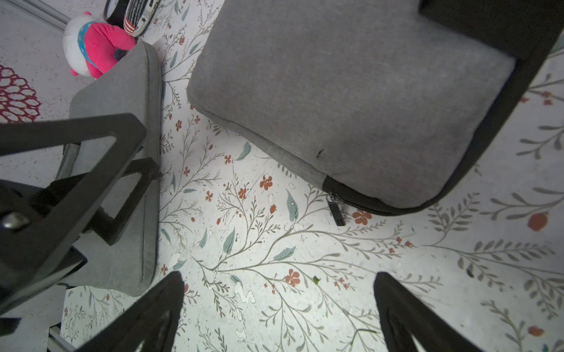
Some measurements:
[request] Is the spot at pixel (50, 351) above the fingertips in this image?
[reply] No.
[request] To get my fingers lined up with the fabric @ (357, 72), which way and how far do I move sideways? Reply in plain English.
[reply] Around 5.9cm right.
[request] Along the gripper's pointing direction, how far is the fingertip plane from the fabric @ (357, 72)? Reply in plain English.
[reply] About 10.9cm, forward only.
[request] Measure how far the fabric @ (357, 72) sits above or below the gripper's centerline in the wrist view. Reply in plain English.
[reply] You need 8.5cm up.
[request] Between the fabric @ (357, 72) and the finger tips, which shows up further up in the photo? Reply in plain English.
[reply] In the photo, the fabric @ (357, 72) appears further up.
